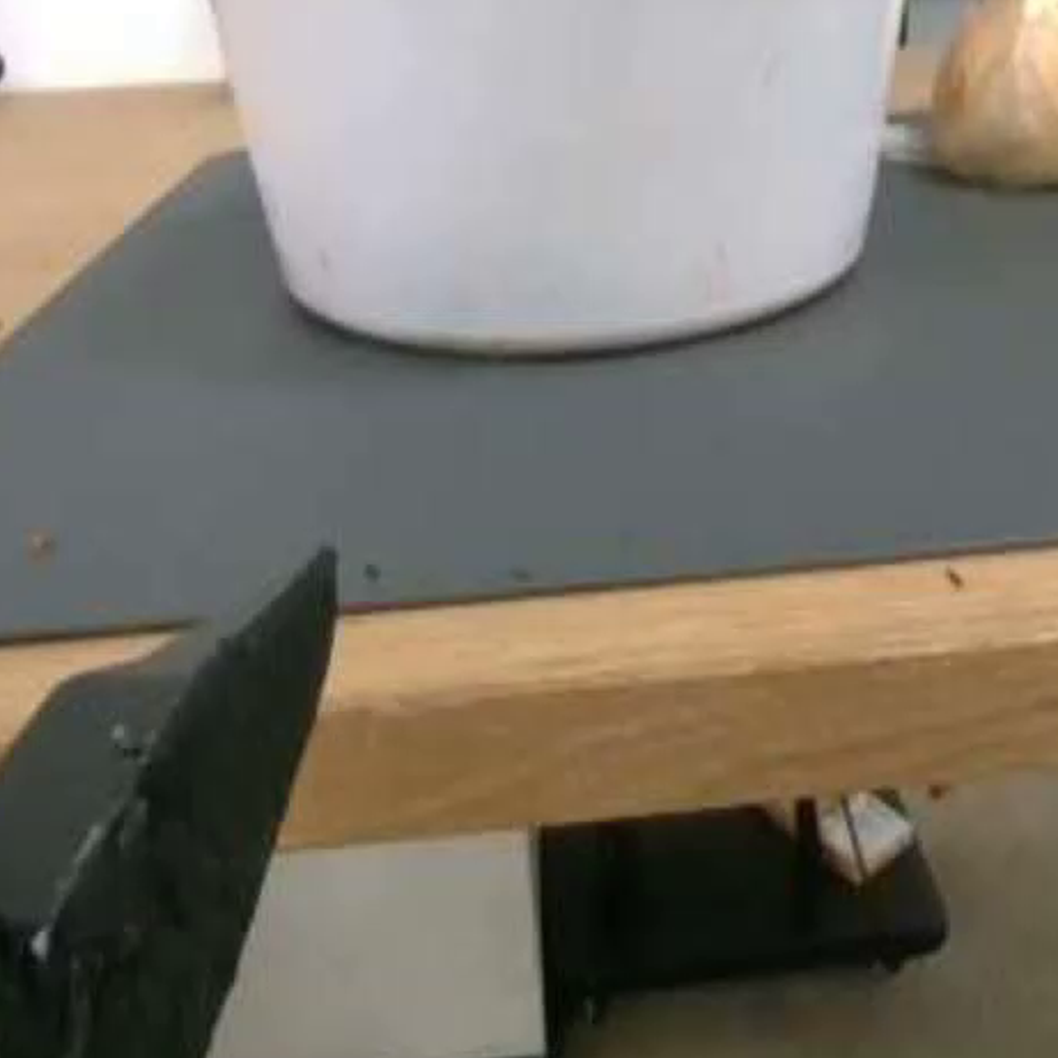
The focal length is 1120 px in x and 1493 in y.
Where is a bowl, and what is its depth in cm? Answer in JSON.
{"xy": [551, 81], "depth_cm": 27.1}
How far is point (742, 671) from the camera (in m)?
0.20
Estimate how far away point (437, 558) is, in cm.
22.6
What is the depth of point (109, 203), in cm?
49.0
